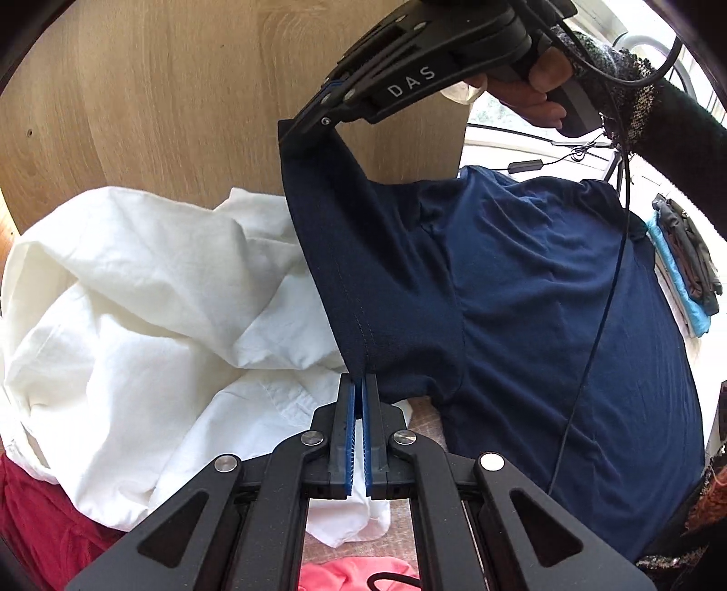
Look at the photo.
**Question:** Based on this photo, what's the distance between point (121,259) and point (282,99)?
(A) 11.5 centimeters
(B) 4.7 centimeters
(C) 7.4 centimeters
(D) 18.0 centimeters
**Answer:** D

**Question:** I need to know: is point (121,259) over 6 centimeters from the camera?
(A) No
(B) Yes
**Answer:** B

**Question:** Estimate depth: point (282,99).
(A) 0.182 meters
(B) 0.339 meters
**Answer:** A

